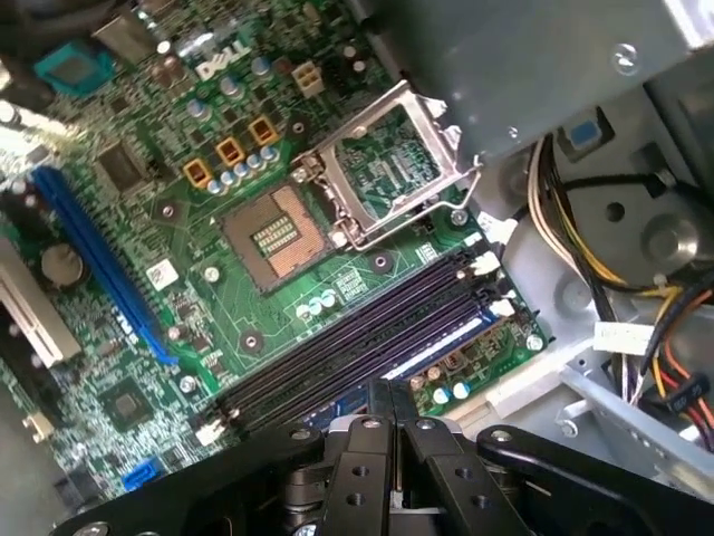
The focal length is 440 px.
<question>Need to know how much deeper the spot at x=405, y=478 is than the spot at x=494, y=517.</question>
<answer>3.9 cm.</answer>
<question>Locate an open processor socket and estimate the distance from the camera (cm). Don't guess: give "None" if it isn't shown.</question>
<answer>x=273, y=235, 21.3 cm</answer>
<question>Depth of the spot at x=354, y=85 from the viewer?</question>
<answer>20.7 cm.</answer>
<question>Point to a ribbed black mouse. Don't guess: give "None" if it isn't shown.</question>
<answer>None</answer>
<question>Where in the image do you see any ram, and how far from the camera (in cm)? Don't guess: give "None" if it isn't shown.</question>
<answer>x=441, y=347, 19.4 cm</answer>
